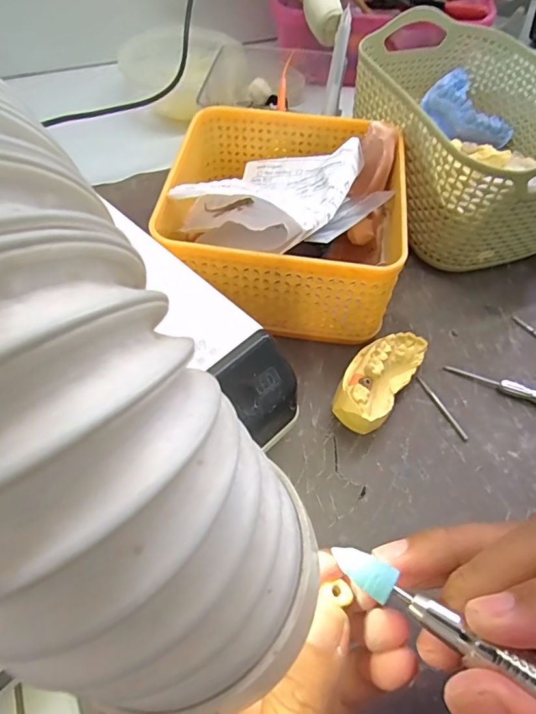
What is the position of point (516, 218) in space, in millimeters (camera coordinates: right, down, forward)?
(141, -78, 275)

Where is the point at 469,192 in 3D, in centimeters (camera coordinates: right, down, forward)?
(10.8, -8.8, 26.2)

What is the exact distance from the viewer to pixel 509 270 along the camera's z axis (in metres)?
0.326

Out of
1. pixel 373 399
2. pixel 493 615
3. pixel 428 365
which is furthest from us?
pixel 428 365

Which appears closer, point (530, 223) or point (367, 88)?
point (530, 223)

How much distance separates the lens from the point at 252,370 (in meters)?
0.198

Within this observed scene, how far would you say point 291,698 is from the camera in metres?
0.131

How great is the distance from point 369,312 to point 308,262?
0.152 feet

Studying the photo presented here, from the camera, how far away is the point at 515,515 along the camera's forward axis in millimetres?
233

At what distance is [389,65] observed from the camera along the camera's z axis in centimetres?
34.9

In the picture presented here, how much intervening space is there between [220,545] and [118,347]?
0.118 feet

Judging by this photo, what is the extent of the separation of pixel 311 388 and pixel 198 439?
0.652 feet

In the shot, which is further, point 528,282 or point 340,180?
point 528,282

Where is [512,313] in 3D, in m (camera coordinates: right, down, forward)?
(0.153, -0.027, 0.304)

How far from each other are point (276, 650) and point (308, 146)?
29.8cm

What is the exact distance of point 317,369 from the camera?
10.88 inches

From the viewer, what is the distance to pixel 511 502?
0.774 feet

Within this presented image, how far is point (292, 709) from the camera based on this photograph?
5.09 inches

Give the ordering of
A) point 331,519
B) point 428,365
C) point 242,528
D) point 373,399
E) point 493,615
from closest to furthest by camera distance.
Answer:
point 242,528, point 493,615, point 331,519, point 373,399, point 428,365

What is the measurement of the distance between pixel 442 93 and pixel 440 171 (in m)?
0.101

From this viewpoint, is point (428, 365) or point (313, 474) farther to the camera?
point (428, 365)

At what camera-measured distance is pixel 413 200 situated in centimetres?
29.7

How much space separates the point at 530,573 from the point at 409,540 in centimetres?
3.4
